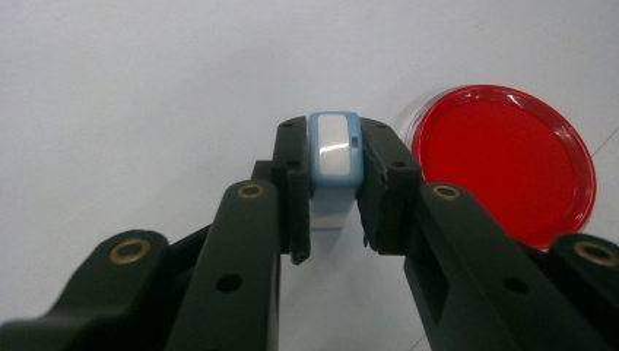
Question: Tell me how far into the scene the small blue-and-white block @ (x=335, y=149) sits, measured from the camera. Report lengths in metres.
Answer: 0.101 metres

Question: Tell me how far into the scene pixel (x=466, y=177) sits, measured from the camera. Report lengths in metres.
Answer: 0.132 metres

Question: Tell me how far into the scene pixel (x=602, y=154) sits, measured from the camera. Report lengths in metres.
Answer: 0.151 metres

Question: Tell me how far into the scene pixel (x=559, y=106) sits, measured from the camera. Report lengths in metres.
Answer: 0.159 metres

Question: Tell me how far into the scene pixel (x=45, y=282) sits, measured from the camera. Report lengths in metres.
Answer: 0.126 metres

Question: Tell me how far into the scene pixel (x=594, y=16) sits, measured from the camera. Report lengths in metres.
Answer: 0.180 metres

